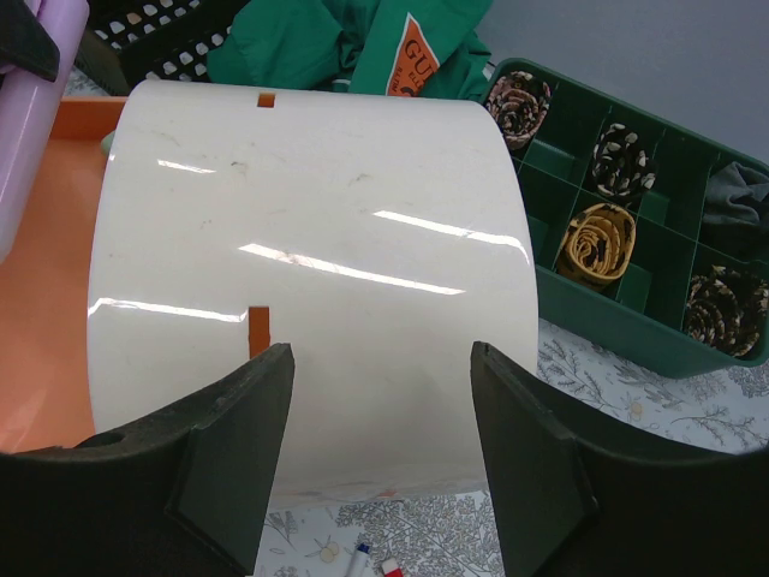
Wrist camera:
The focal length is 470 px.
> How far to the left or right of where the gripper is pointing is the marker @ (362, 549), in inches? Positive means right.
-0.6
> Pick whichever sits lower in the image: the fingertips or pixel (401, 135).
the fingertips
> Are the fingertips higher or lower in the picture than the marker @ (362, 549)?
higher
